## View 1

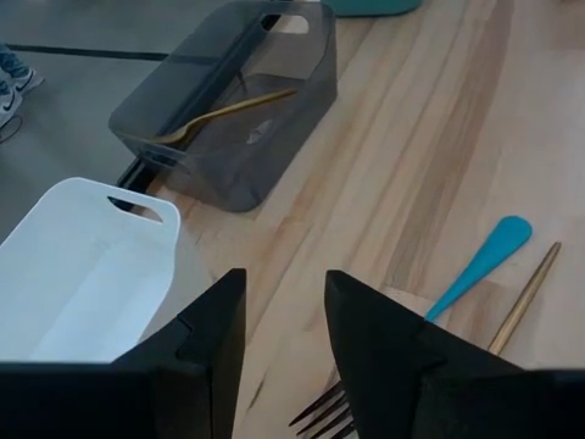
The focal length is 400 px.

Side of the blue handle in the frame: right.
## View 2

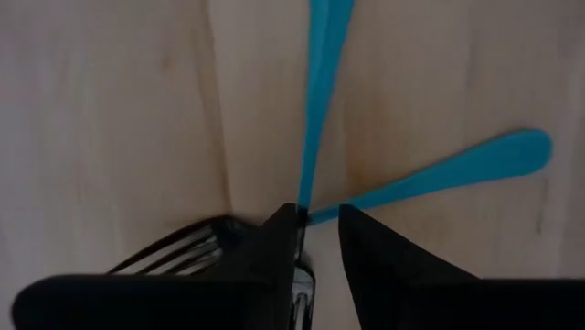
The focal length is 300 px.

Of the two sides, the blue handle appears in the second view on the right.
